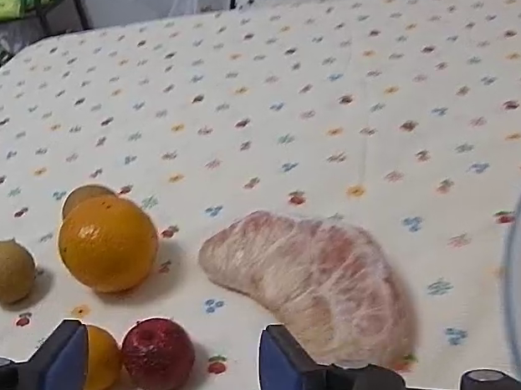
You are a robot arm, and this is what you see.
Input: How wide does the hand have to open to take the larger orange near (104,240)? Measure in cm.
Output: The larger orange near (104,240) measures 3.9 centimeters across.
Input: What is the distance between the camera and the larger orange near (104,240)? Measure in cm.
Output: The z-distance from the camera to the larger orange near (104,240) is 23.4 centimeters.
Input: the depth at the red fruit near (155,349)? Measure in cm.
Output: Measured from the camera, the red fruit near (155,349) is 19.8 centimeters away.
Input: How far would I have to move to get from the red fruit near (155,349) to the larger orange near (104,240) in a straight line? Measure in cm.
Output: From the red fruit near (155,349) to the larger orange near (104,240) it is 5.3 centimeters.
